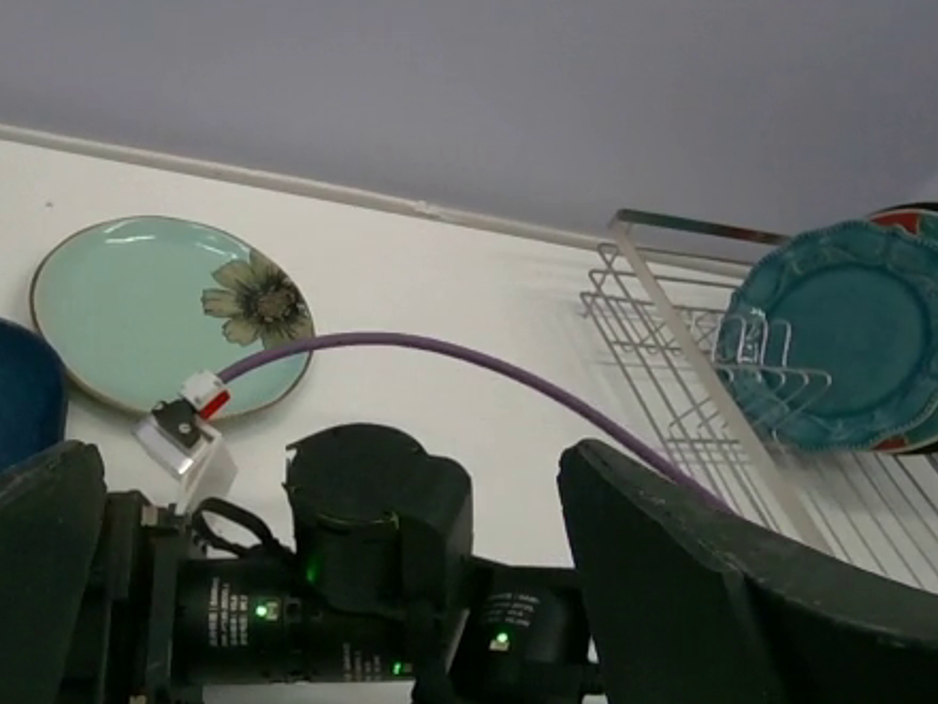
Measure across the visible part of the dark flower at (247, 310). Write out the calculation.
Actual span ≈ 6.3 cm
Edges: (223, 324), (293, 286)
Span in the image = √((293 − 223)² + (324 − 286)²) = 80 px
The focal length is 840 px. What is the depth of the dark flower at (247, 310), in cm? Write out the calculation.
Depth = focal length × actual span / span in the image = 840 × 6.3 / 80 = 66.2 cm
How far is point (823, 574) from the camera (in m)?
0.085
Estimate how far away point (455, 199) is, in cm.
84.2
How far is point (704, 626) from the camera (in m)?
0.091
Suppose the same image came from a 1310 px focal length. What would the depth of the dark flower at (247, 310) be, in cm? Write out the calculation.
Depth = focal length × actual span / span in the image = 1310 × 6.3 / 80 = 103.2 cm
